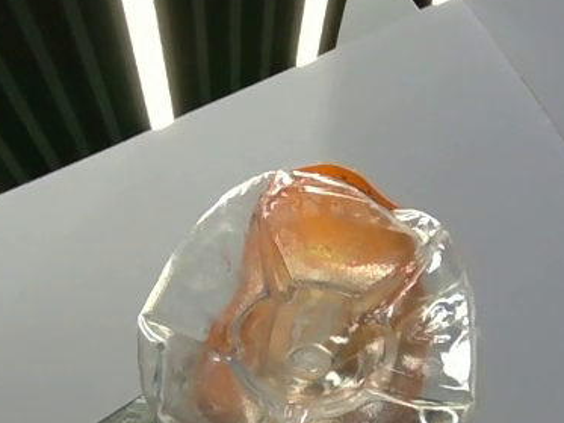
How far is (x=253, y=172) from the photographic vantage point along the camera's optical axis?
903 mm

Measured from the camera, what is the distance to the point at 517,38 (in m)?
0.963

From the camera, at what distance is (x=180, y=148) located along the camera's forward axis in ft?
3.003

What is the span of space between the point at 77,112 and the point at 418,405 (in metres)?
3.088

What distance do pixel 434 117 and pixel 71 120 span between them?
2.378 metres

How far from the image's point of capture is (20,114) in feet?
9.034

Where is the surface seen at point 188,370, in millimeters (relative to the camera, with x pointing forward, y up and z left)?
(88, -22, 13)

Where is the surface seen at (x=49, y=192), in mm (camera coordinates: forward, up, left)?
(890, 24, 310)

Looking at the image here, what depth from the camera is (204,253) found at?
0.098 meters

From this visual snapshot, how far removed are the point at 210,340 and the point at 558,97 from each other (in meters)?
0.948

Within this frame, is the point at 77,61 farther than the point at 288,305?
Yes

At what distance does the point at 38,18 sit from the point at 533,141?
2.072m

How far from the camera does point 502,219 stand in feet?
2.923

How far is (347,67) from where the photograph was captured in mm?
970

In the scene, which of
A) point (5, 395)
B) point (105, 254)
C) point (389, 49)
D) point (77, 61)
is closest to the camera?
point (5, 395)

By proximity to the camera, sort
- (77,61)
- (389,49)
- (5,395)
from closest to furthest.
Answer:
1. (5,395)
2. (389,49)
3. (77,61)

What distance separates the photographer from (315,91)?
953mm

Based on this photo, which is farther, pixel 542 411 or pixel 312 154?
pixel 312 154

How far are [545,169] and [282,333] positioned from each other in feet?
3.001

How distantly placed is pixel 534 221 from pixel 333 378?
34.53 inches

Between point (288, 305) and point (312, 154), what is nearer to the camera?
point (288, 305)

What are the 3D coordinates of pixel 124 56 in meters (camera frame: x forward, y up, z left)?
(2.917, 0.663, 0.676)

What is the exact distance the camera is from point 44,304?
832mm
